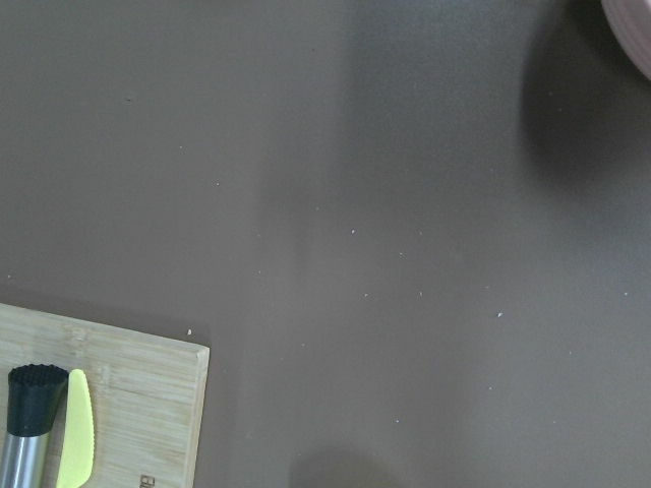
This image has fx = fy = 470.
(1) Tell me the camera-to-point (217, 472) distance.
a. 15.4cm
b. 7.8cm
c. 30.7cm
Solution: c
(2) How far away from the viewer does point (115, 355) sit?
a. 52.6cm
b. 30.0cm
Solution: b
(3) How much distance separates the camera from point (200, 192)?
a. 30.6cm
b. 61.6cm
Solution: a
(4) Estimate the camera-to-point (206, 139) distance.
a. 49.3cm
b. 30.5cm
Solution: b
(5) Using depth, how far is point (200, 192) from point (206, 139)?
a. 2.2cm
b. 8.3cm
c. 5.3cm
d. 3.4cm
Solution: d
